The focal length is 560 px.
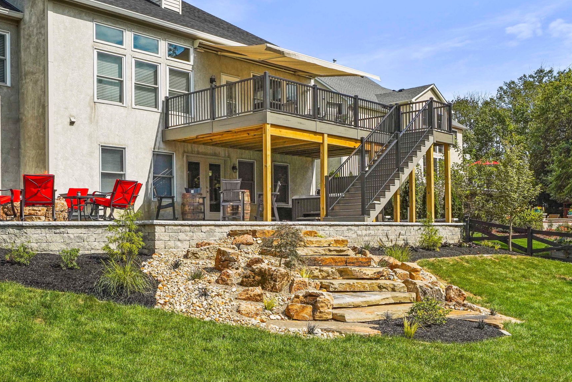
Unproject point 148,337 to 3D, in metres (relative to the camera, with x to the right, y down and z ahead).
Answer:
(-1.45, 1.54, 5.81)

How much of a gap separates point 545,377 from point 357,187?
9833 millimetres

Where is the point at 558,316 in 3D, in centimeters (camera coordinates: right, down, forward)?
(438, 203, 944)

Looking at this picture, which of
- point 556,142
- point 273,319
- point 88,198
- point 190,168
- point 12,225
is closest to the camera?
point 273,319

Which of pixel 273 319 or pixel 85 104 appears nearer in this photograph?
pixel 273 319

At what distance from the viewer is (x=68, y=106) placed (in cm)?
1285

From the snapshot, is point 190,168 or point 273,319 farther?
point 190,168

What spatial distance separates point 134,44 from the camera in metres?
14.4

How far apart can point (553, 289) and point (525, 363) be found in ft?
24.2

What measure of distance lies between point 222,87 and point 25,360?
10.5 meters

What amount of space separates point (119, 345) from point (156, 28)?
11.2 meters

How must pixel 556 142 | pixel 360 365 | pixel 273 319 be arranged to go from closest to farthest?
pixel 360 365, pixel 273 319, pixel 556 142

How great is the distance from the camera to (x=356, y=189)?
1509 cm

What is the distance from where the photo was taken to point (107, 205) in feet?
36.6

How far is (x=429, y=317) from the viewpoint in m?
7.34

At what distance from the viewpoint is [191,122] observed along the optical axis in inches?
591

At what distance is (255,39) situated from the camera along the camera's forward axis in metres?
19.8

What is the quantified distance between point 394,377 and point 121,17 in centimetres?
1197

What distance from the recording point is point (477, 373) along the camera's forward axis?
5.38m

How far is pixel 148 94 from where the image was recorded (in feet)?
48.6

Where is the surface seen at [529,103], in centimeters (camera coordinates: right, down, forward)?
(1996, -721, 4819)

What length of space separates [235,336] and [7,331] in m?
2.37
